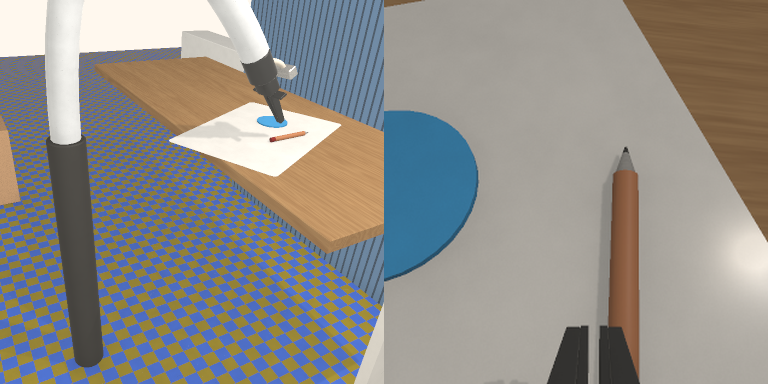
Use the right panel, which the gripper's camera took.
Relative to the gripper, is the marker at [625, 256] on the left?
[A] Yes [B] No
[B]

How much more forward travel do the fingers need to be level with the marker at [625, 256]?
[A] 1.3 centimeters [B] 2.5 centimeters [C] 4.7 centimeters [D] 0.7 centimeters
[C]

